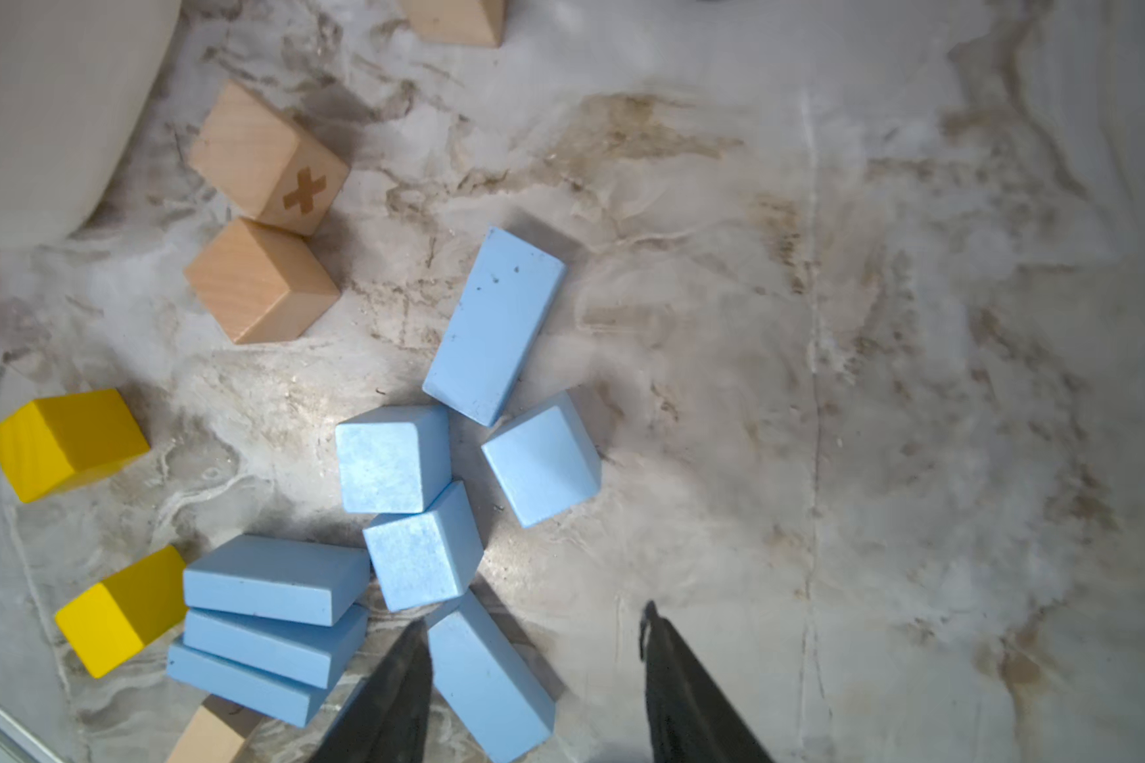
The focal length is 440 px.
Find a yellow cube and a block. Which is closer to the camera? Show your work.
Yellow cube: pixel (130, 609), depth: about 17.3 cm
Block: pixel (516, 275), depth: about 15.1 cm
Depths: 15.1 < 17.3
Closer: block
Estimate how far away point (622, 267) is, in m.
0.161
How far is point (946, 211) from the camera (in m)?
0.146
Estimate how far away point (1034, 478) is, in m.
0.154
